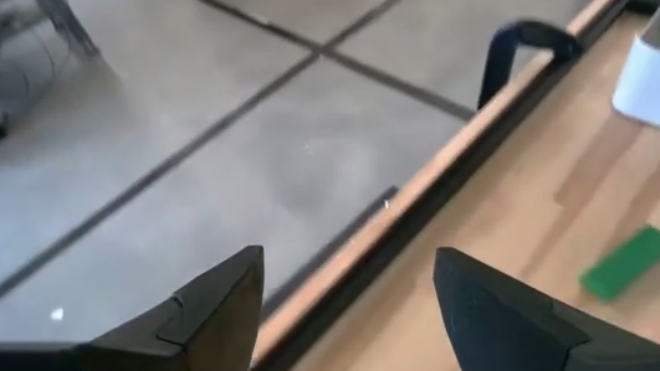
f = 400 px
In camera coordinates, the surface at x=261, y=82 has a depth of 7.0 feet.
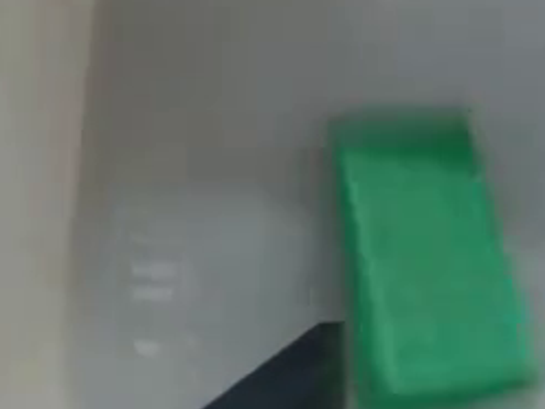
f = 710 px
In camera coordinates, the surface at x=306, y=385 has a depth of 0.3 feet.
